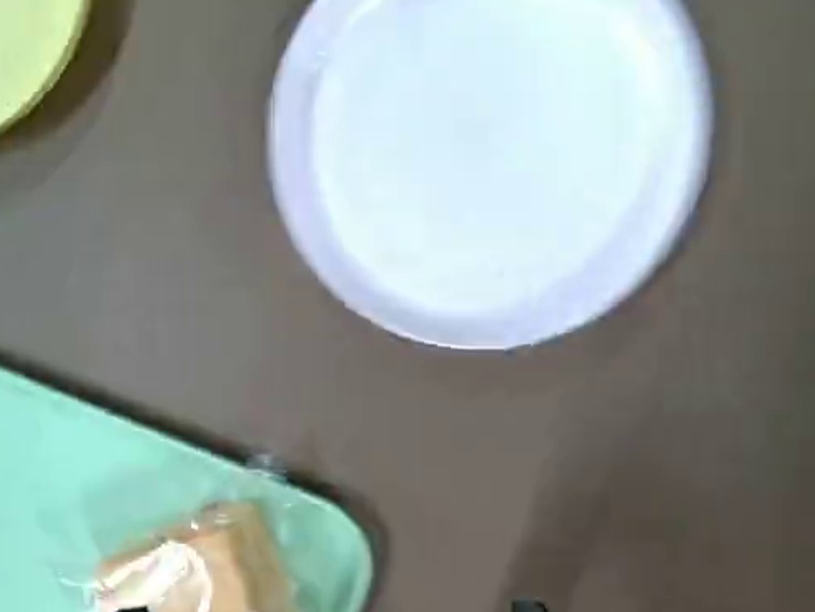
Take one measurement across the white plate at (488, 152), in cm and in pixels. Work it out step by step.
Physical span ~ 19.1 cm
Opposite edges: (268, 167), (707, 167)
Span in the image = 707 - 268 = 439 px
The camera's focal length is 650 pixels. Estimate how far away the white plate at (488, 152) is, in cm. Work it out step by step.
Distance = focal length * physical span / span in the image = 650 * 19.1 / 439 = 28.3 cm
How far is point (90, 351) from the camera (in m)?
0.32
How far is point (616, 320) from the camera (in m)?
0.30
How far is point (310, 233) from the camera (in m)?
0.30
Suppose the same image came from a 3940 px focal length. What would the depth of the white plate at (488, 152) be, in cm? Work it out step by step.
Distance = focal length * physical span / span in the image = 3940 * 19.1 / 439 = 171.4 cm
